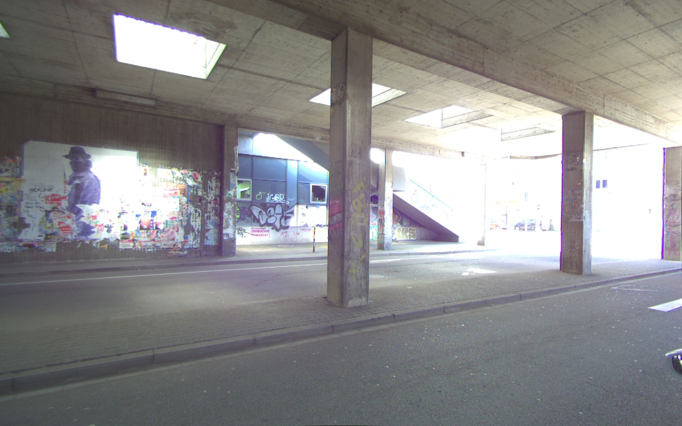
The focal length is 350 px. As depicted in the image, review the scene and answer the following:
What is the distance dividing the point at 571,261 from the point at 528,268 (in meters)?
1.01

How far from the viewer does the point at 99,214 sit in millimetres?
10530

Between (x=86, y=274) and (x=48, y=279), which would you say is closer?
(x=48, y=279)

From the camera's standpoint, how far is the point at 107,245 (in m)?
10.7

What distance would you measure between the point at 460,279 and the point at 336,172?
3815 millimetres

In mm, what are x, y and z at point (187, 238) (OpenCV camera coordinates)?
(-5249, 741, 11778)

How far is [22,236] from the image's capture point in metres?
9.63

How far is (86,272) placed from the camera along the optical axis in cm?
874

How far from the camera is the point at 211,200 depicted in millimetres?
12213

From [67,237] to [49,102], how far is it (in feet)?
12.2

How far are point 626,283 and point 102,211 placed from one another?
14097 millimetres

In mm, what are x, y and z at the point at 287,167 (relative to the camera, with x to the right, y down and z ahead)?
(-2797, -2318, 17344)

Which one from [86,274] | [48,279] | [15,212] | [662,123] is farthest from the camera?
[662,123]

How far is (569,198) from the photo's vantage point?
9.09 metres

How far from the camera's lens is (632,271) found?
30.4 ft

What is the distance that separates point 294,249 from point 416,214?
906 centimetres

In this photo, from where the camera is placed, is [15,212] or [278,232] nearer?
[15,212]

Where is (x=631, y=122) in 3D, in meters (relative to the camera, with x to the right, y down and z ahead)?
(8.67, -2.69, 10.52)

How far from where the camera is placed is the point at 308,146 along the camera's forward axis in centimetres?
1527

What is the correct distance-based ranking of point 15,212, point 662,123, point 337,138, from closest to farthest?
point 337,138 → point 15,212 → point 662,123

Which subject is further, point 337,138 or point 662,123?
point 662,123

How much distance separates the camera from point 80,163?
33.7 feet

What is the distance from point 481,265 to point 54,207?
41.2ft
